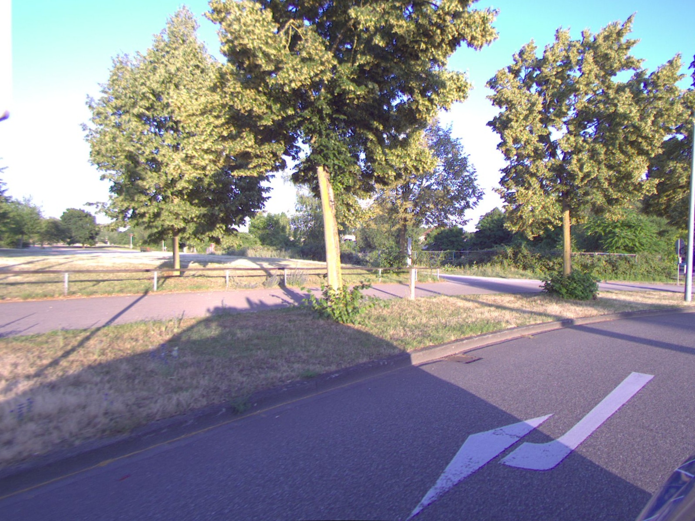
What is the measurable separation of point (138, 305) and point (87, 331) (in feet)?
9.14

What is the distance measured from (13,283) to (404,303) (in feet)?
36.4

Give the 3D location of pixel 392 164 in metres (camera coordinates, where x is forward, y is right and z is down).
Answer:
(10.15, 1.07, -2.18)

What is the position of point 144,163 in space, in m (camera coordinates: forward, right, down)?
(15.21, -7.22, -3.32)

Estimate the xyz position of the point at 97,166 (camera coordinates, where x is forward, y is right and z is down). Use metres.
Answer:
(13.63, -7.99, -2.87)

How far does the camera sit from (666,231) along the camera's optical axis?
116 feet

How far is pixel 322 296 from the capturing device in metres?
8.21

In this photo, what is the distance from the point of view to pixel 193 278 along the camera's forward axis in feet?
50.1

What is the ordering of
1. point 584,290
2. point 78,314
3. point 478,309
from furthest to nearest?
point 584,290, point 478,309, point 78,314

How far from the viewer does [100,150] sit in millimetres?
12433

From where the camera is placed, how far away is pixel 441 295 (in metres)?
14.2

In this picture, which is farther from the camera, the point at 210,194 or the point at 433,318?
the point at 210,194

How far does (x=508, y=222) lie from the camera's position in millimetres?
13206

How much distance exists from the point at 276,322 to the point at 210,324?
1.21 m

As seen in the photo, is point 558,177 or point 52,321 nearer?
point 52,321

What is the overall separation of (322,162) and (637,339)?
6.72m

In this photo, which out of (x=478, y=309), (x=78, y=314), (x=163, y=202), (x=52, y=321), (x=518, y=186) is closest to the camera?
(x=52, y=321)

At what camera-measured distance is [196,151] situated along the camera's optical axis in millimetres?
7461

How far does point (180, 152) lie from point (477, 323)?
255 inches

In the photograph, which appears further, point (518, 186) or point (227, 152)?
point (518, 186)

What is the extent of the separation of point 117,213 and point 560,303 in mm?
14025

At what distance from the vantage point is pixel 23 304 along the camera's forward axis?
9185 millimetres

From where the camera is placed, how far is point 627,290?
19109 mm
